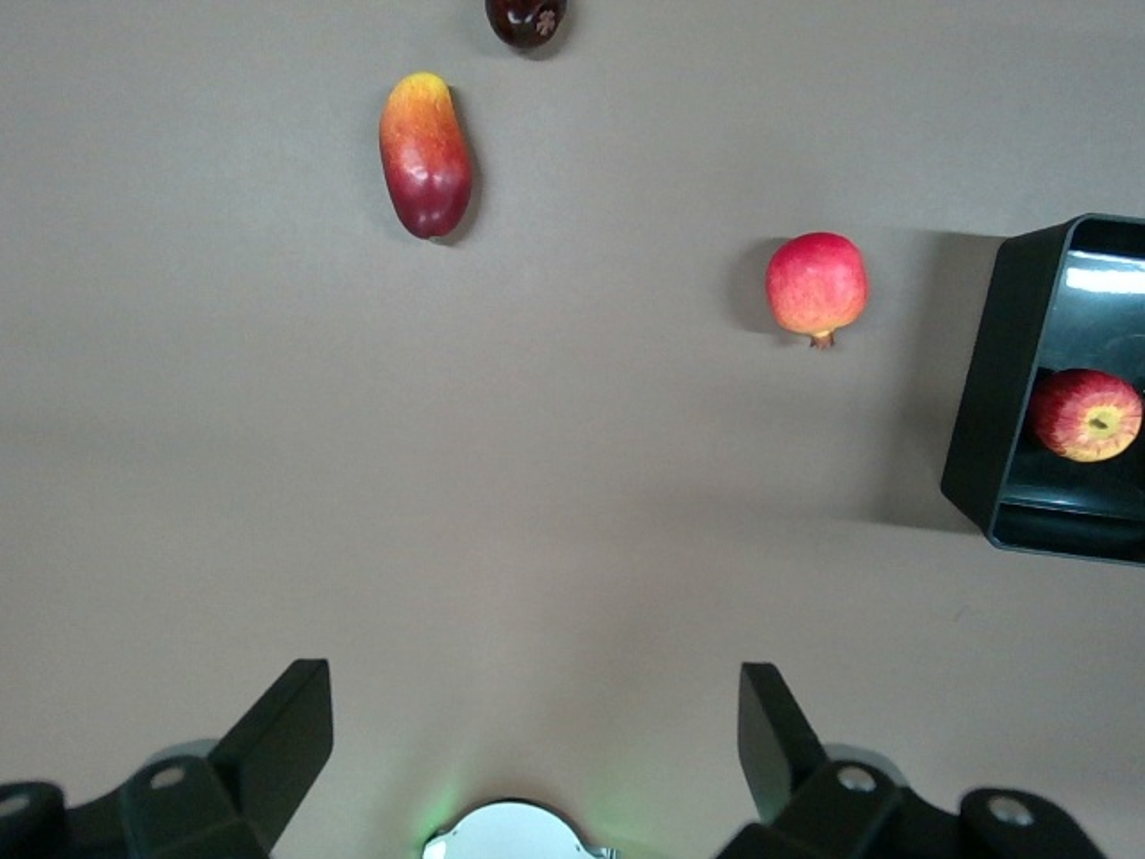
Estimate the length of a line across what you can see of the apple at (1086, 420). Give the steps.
Real size: about 7.1 cm
Endpoints: (1086, 371), (1086, 462)
Apparent size = 462 - 371 = 91 px
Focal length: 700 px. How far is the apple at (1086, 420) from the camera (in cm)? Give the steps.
Distance from the camera = focal length * real size / apparent size = 700 * 7.1 / 91 = 54.6 cm
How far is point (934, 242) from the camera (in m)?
0.563
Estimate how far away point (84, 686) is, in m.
0.705
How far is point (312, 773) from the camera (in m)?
0.143
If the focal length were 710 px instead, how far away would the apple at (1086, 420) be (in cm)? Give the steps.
Distance from the camera = focal length * real size / apparent size = 710 * 7.1 / 91 = 55.4 cm
